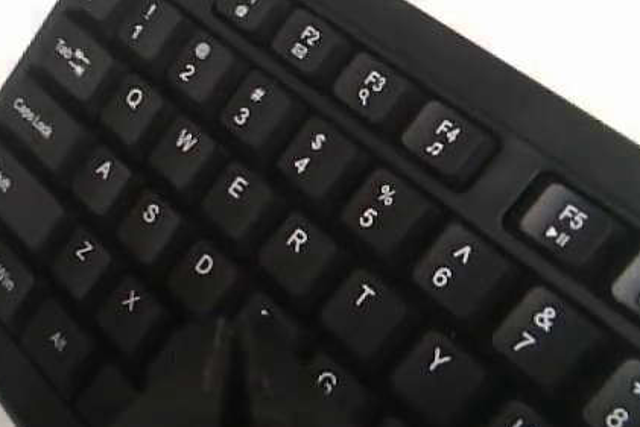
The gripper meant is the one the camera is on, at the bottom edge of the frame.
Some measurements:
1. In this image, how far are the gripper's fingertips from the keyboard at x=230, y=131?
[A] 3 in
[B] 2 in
[A]
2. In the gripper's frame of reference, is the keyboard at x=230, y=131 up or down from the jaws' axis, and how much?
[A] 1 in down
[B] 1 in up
[B]
